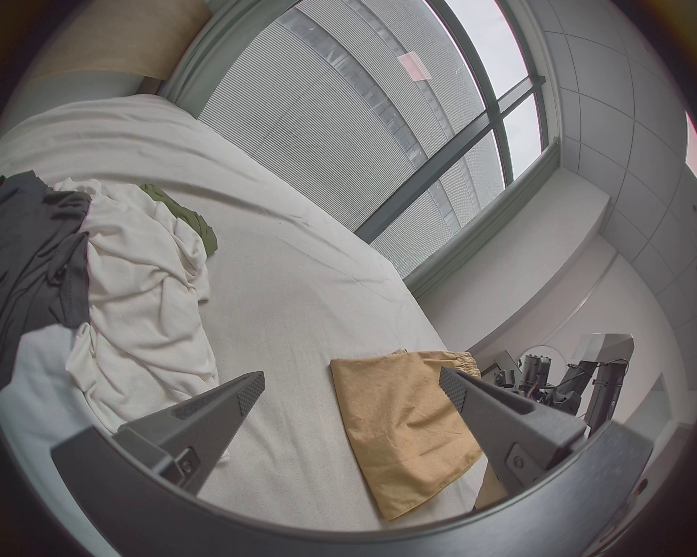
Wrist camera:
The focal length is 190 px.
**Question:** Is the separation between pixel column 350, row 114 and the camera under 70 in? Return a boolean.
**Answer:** true

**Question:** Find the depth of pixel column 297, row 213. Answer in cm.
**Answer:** 68.9 cm

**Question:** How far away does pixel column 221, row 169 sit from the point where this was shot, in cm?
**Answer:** 44.3 cm

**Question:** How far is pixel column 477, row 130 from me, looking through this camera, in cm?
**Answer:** 103.5 cm

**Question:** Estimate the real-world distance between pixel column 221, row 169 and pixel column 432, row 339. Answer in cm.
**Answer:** 115.1 cm

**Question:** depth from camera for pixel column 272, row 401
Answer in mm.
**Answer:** 188 mm

